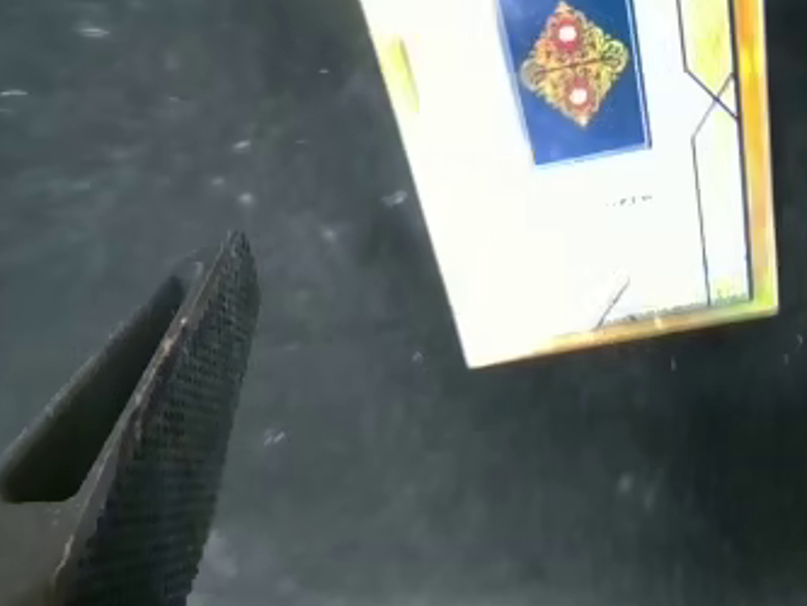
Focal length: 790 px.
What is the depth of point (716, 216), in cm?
14.0
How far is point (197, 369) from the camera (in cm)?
9.7
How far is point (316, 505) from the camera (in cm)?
19.5
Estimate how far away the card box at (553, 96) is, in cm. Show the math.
Actual span ≈ 6.1 cm
Opposite edges: (394, 103), (765, 87)
Apparent span = √((765 − 394)² + (103 − 87)²) = 371 px
Distance from the camera = focal length × actual span ÷ apparent span = 790 × 6.1 ÷ 371 = 13.0 cm
